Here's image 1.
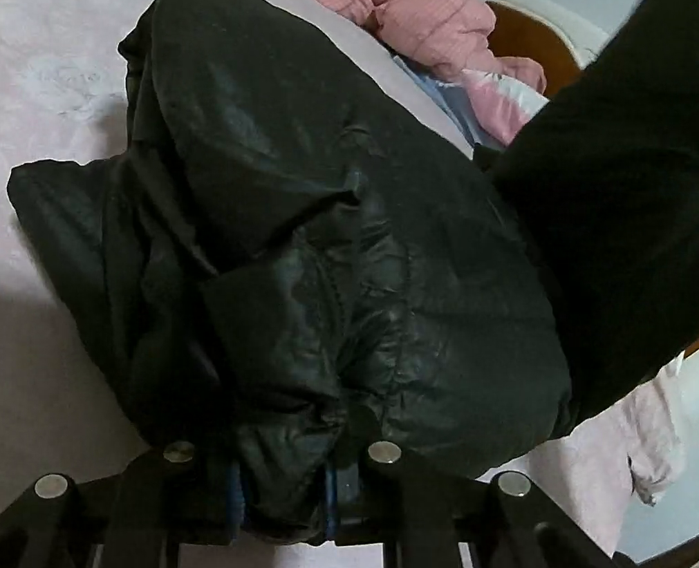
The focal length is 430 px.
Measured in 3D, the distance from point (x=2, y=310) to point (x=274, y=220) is 4.2 inches.
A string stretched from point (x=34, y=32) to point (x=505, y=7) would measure 61.4 inches.
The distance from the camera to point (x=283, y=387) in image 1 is 3.2 inches.
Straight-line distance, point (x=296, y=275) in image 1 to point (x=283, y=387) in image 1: 0.9 inches.
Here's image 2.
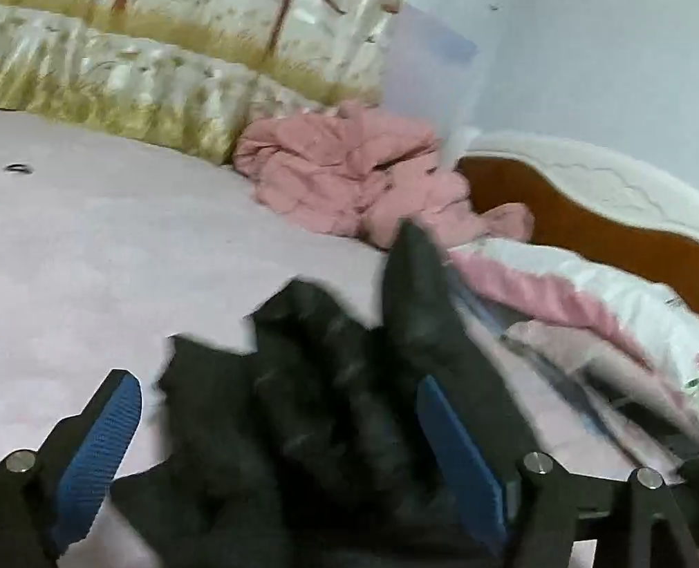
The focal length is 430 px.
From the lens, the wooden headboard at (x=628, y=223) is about 40.6 inches away.
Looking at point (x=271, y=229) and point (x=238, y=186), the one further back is point (x=238, y=186).
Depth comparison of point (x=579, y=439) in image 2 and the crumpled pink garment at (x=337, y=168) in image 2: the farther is the crumpled pink garment at (x=337, y=168) in image 2.
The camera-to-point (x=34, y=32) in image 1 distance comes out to 7.1 inches.
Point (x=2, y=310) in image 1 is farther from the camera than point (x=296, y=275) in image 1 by 1.0 inches.
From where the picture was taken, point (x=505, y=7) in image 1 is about 48.7 inches away.
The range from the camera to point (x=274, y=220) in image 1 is 3.6 inches.
